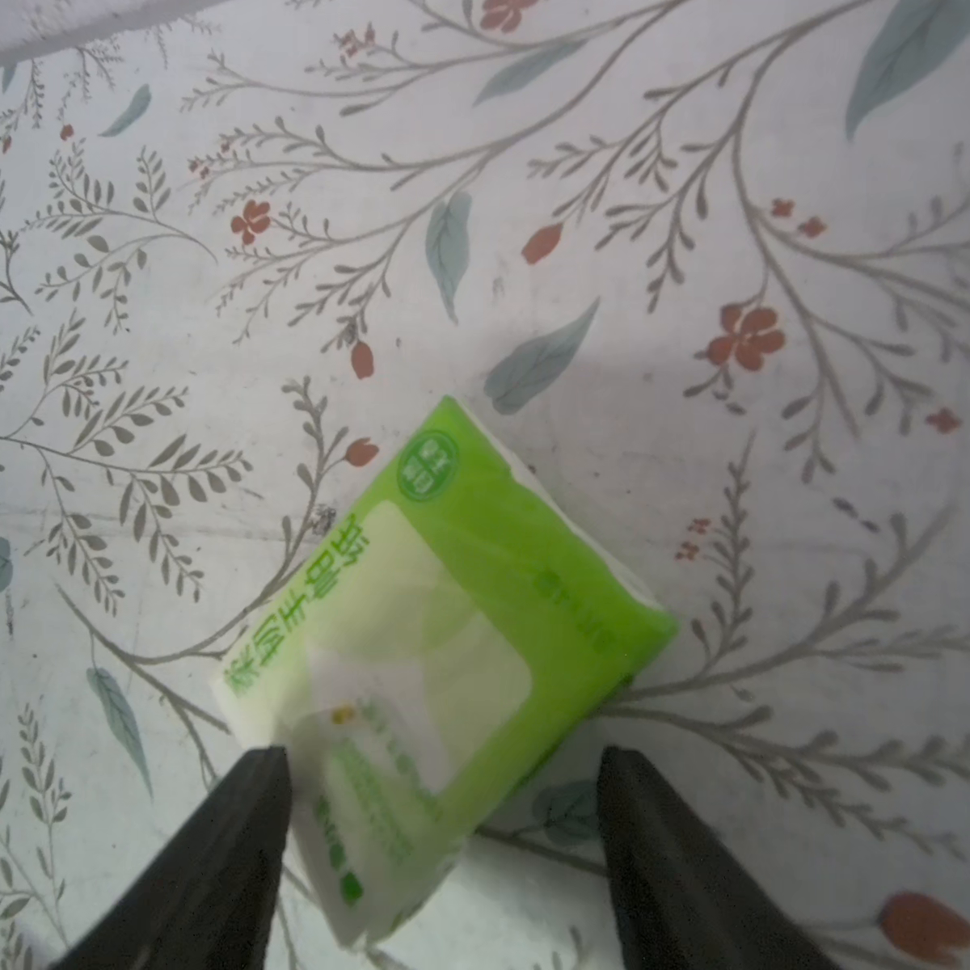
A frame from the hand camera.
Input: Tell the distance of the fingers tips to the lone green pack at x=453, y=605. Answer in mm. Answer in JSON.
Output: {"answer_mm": 32}
